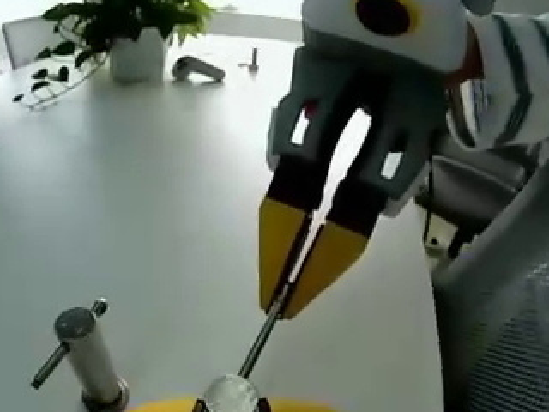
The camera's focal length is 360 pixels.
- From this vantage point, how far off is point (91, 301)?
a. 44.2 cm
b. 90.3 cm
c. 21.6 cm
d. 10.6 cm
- c
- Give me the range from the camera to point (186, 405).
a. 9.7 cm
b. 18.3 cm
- a
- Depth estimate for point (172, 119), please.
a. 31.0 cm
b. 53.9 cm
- b
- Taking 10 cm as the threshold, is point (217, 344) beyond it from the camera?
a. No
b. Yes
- b
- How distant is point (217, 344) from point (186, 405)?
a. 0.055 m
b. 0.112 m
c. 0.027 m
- b
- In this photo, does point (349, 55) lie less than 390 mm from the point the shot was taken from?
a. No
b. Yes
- b
